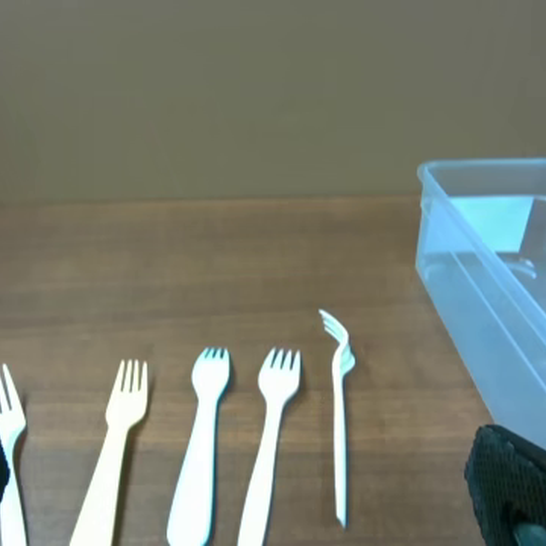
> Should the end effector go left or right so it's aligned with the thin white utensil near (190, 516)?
Left
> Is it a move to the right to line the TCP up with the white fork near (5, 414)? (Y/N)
N
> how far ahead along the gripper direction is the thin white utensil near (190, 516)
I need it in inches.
4.2 in
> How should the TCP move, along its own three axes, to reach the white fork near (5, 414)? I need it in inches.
Left: 6.2 in, down: 6.1 in, forward: 7.1 in
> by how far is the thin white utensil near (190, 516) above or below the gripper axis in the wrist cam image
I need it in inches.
Down: 6.2 in
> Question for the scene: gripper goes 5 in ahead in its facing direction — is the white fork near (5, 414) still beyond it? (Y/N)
Y
